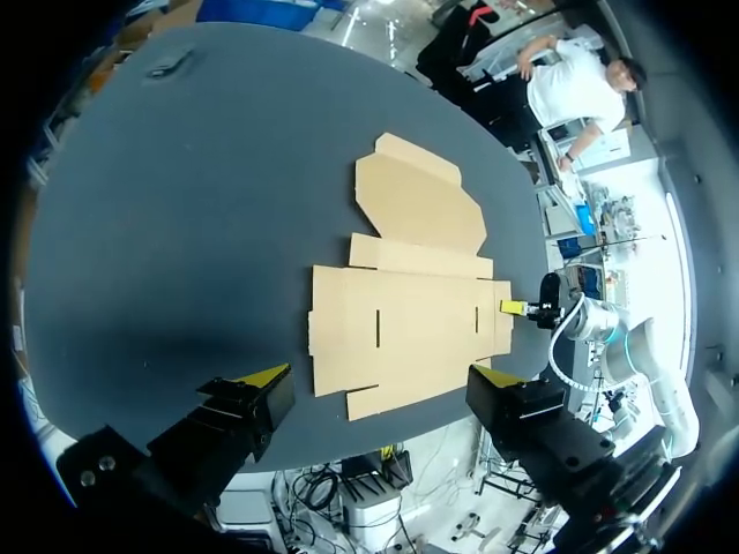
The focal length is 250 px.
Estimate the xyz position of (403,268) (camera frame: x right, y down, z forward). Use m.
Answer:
(0.031, -0.022, 0.318)

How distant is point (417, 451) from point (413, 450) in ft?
0.115

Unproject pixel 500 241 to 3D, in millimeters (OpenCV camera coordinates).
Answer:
(260, -94, 476)

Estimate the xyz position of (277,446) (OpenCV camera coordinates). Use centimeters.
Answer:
(-11.0, 17.3, 20.3)

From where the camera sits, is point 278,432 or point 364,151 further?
point 364,151

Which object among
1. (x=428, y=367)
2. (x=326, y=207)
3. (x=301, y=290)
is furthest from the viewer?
(x=428, y=367)

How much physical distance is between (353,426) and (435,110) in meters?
0.601

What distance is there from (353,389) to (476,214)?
0.379 m

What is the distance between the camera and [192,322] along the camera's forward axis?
0.178 m

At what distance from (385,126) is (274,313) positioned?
1.070 ft

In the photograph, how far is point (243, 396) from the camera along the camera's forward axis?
0.070 m

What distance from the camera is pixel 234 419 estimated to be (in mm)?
59

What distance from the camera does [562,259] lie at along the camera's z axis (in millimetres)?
3074

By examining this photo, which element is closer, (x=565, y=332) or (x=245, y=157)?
(x=245, y=157)

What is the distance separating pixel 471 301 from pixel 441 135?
1.095 feet

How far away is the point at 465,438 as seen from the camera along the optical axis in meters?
1.447

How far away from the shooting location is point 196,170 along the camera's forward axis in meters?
0.185

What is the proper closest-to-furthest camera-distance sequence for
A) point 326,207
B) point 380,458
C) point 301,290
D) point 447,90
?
point 301,290 → point 326,207 → point 380,458 → point 447,90

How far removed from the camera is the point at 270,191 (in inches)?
9.15

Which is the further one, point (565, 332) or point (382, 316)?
point (565, 332)

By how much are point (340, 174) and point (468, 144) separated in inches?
14.43

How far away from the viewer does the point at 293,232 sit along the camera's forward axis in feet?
0.801

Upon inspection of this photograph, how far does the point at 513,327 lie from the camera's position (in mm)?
475
